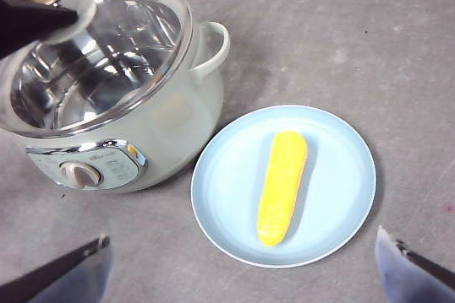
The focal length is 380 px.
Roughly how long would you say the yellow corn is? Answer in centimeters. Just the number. 12.8
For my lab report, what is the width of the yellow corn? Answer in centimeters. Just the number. 3.4
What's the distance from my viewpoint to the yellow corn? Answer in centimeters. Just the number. 40.8
